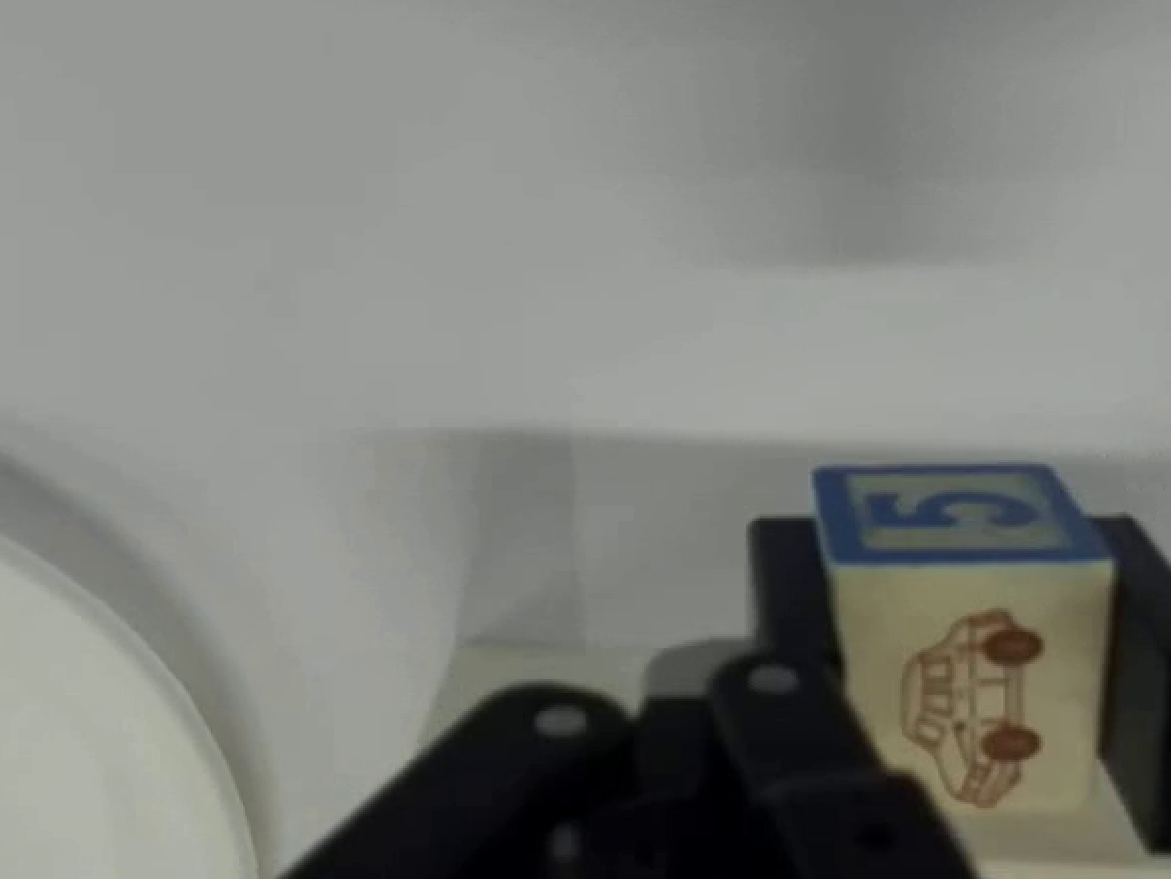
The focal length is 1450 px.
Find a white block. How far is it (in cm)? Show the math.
Pixel: (978, 694)
Edges: (962, 464), (969, 816)
Size in the image = √((969 − 962)² + (816 − 464)²) = 352 px
Physical size ≈ 4.1 cm
Depth = focal length × physical size ÷ size in the image = 1450 × 4.1 ÷ 352 = 16.9 cm
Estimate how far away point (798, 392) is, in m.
0.24
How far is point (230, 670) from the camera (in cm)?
25.8
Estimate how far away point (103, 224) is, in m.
0.23
